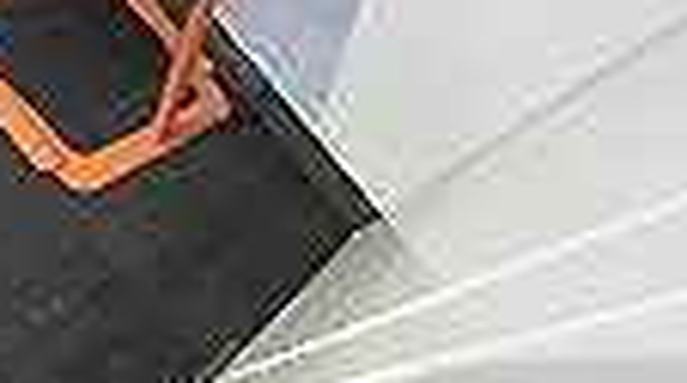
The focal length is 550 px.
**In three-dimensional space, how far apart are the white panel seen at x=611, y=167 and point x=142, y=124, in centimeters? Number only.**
88.1

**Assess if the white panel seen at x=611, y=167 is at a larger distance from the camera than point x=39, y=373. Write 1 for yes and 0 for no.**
0

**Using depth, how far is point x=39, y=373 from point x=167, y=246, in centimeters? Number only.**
31.0

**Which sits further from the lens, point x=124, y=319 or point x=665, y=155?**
point x=124, y=319

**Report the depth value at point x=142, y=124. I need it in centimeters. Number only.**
109.4

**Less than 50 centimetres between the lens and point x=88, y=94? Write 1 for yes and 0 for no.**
0

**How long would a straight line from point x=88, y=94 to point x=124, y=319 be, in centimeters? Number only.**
44.6

